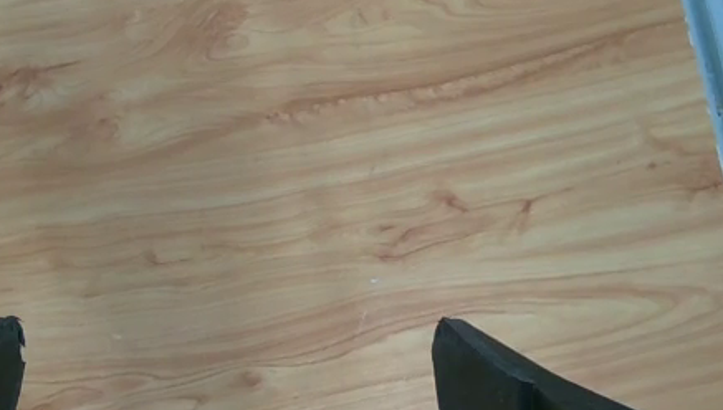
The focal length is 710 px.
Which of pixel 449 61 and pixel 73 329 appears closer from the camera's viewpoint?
pixel 73 329

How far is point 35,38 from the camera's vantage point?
377 millimetres

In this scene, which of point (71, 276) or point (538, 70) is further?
point (538, 70)

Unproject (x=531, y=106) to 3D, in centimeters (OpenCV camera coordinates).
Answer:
(8.7, -5.1, 39.1)

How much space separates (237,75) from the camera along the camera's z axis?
0.383 m

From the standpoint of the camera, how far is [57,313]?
1.189 ft

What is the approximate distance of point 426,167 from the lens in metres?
0.384

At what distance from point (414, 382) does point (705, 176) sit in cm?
18.2

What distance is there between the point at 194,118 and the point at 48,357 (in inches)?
5.97

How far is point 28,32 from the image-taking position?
1.238ft

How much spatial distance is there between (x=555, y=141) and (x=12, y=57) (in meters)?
0.297

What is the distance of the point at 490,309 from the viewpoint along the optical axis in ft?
1.241

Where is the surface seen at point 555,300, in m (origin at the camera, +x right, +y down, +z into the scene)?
(0.097, 0.049, 0.381)

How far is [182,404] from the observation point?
1.187 feet

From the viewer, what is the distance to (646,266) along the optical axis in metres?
0.386

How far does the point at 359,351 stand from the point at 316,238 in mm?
63

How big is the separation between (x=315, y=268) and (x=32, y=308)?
15.5cm

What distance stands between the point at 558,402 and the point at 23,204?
342 mm

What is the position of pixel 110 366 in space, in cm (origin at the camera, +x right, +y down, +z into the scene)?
(-13.4, 8.6, 36.1)

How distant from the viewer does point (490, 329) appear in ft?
1.238
